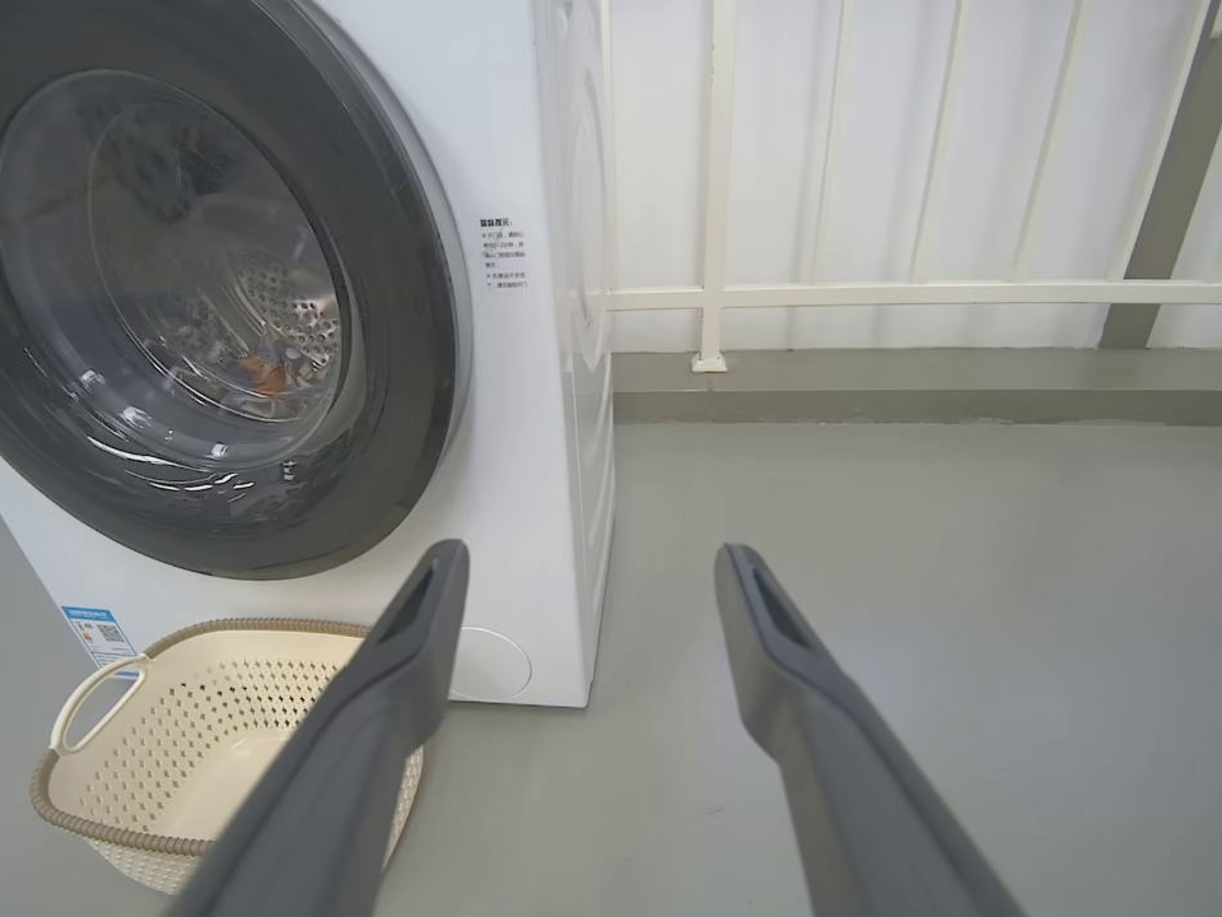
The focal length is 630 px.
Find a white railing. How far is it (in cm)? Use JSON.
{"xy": [968, 293], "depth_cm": 119.5}
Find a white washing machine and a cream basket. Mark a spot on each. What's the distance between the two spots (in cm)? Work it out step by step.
White washing machine: pixel (523, 422), depth ≈ 48.5 cm
Cream basket: pixel (141, 814), depth ≈ 55.5 cm
Difference in the image plane ≈ 50.0 cm
Depth difference = 55.5 - 48.5 = 7.0 cm
Straight-line distance = √(difference in the image plane² + depth difference²) = √(50.0² + 7.0²) = 50.5 cm
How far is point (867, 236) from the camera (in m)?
1.201
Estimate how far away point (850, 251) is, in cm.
121.9
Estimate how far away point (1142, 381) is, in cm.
115.5
